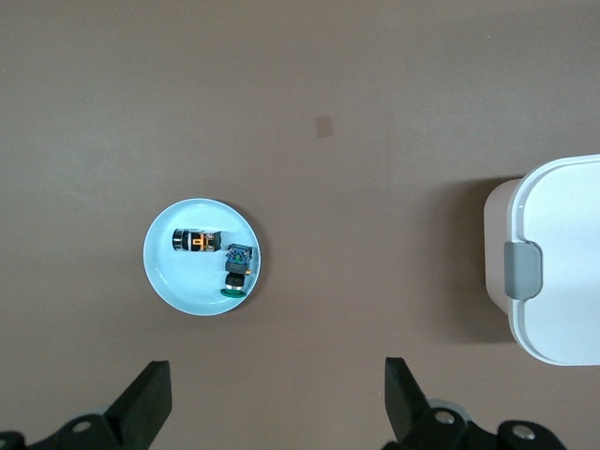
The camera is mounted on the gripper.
(1) Give your best guess for how wide the plate @ column 188, row 278 is. [mm] A rough figure will do. Answer in a sentence.
Solution: The physical width of the plate @ column 188, row 278 comes out to 185 mm.
